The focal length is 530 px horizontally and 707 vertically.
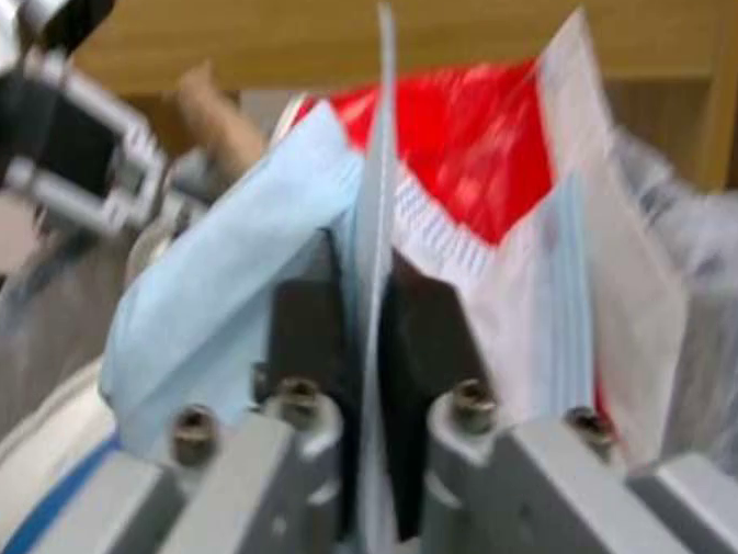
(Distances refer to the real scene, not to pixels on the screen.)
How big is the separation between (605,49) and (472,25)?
102mm

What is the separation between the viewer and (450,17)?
446 mm

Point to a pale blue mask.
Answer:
(224, 285)

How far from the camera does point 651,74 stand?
42.9 cm

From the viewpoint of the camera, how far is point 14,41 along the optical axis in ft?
0.616

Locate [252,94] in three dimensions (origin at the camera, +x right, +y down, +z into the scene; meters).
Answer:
(-0.110, -0.129, 0.495)

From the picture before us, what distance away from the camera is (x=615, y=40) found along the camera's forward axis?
1.403 feet

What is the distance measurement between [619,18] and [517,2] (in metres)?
0.075

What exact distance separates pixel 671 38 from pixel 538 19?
9.5 cm

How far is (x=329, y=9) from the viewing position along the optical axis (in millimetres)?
462

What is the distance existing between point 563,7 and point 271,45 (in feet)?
0.799

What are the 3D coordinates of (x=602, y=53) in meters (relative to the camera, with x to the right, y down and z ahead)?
(0.179, -0.130, 0.429)

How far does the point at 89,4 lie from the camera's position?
213 mm

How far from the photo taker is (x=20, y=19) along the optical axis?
19.0 cm

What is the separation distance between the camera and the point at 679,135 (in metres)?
0.482
